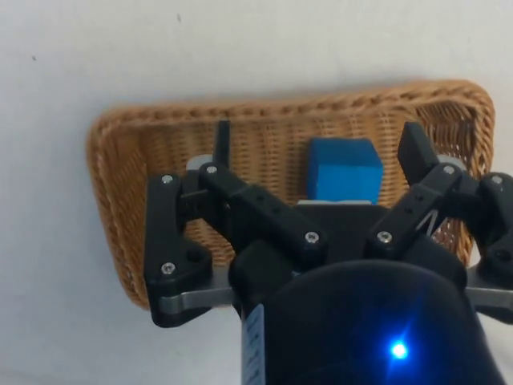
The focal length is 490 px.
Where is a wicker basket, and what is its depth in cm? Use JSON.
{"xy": [121, 208], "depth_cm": 37.9}
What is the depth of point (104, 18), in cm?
35.7
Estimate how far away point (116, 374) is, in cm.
57.4
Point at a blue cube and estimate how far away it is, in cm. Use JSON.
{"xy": [345, 168], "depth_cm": 36.2}
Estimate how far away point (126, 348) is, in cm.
55.0
